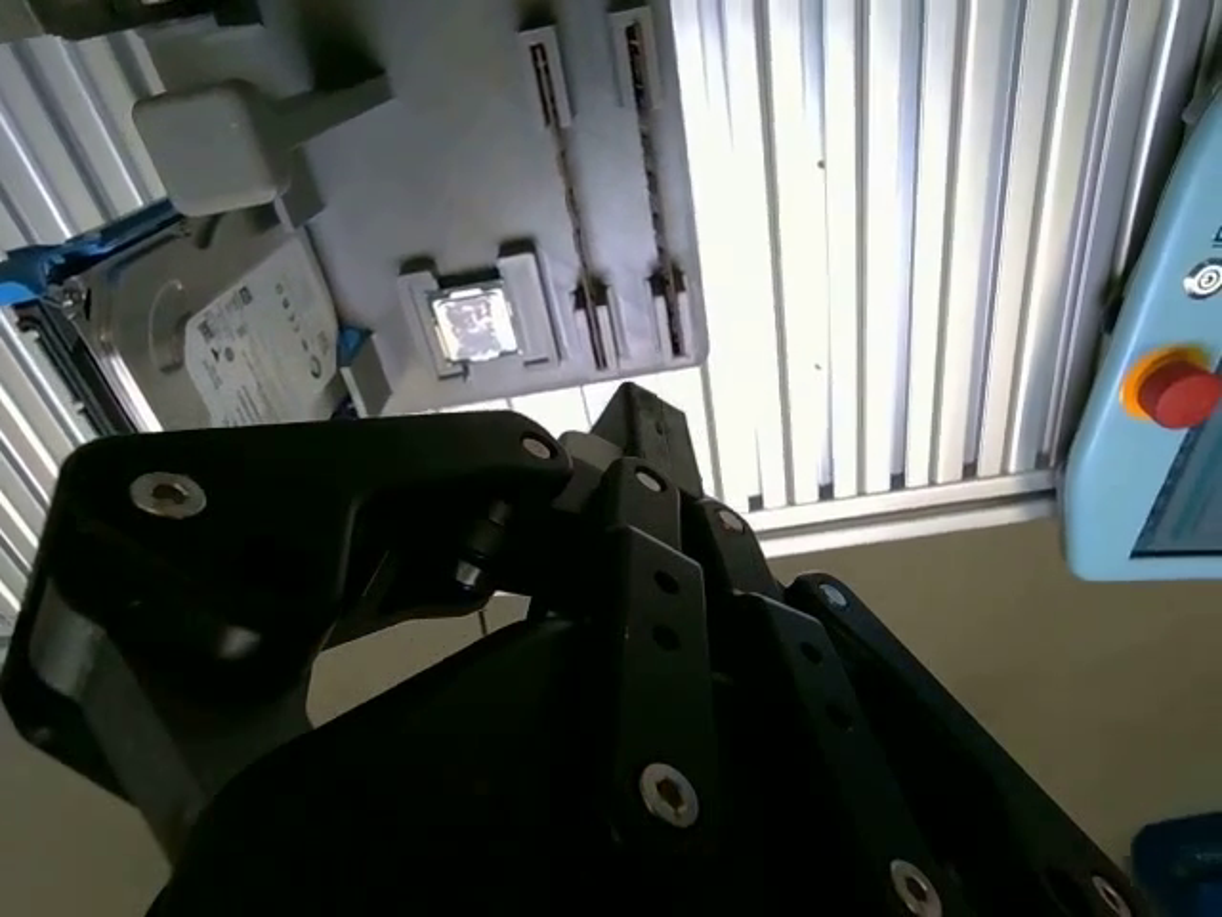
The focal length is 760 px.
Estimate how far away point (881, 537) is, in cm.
44.0
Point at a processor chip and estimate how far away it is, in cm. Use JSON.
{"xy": [472, 316], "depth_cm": 34.6}
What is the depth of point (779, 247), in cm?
34.9
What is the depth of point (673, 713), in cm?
7.2
